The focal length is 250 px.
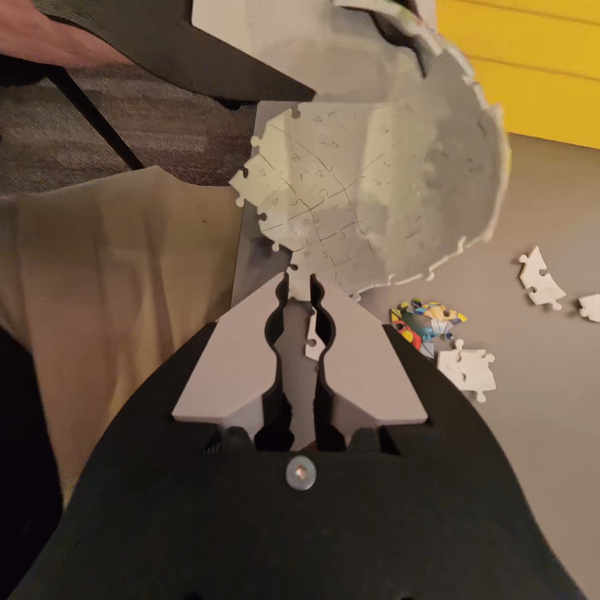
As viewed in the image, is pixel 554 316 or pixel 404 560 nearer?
pixel 404 560

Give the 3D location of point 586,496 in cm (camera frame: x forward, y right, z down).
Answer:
(16.2, 18.4, 12.7)

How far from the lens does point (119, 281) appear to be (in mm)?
192

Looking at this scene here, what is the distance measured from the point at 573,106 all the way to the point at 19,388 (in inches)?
16.65

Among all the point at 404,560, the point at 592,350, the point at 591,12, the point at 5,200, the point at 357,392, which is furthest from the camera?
the point at 5,200

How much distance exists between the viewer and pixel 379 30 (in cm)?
8.3

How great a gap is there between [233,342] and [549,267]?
24.1 cm

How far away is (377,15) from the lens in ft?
0.265

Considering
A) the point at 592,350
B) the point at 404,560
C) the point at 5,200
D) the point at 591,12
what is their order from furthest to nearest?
the point at 5,200, the point at 592,350, the point at 591,12, the point at 404,560

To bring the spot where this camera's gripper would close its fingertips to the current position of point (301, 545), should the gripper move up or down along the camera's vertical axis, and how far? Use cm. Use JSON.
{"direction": "down", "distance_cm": 5.5}

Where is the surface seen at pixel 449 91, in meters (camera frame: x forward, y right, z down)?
(0.100, 0.059, -0.083)

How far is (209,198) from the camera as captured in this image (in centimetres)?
23.2

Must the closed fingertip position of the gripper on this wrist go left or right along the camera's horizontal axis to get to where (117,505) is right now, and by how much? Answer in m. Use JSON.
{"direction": "left", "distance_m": 0.035}

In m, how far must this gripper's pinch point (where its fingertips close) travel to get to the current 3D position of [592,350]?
0.217

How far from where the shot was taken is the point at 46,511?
14.2 cm

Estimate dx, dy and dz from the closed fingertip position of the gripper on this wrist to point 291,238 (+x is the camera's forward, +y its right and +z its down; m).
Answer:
(0.034, -0.007, -0.031)

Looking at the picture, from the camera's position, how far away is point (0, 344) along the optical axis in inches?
6.61

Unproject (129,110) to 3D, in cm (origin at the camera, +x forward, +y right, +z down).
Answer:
(100.4, -68.1, -75.7)

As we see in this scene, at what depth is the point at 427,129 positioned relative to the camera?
5.03 inches

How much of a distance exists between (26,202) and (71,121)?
3.987 feet

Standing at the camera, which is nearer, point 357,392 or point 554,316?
point 357,392

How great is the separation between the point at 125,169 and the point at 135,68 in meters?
0.483

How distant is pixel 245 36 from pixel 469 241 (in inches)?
4.40

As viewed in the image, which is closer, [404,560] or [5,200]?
[404,560]

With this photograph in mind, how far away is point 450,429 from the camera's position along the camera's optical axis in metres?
0.061

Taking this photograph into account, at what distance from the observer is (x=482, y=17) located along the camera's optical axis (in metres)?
0.144

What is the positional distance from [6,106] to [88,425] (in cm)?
157.8
